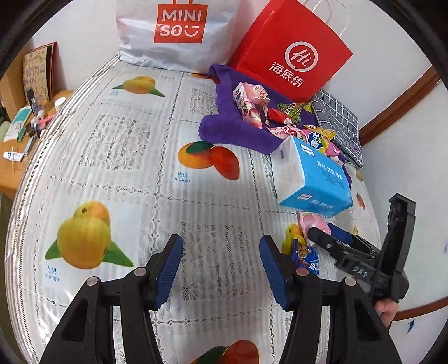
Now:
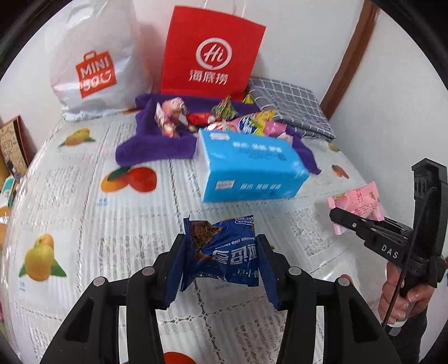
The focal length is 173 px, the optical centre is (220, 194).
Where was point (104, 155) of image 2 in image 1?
[178, 119]
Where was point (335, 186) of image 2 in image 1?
[356, 214]
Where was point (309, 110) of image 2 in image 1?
[351, 135]
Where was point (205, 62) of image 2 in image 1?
[290, 60]
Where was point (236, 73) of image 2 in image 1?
[311, 81]
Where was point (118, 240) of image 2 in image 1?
[203, 228]
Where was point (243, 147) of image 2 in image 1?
[323, 169]
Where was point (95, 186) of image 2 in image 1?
[171, 154]
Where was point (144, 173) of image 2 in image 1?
[227, 157]
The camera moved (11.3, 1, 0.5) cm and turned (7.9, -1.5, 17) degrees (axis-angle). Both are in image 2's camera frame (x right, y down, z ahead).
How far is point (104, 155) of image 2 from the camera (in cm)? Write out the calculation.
Match in image 1: (178, 119)
Lens distortion: too large to triangulate
Depth ≈ 23.1 cm
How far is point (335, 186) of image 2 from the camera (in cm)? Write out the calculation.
Match in image 1: (356, 214)
Lens distortion: too large to triangulate
Depth ≈ 33.7 cm
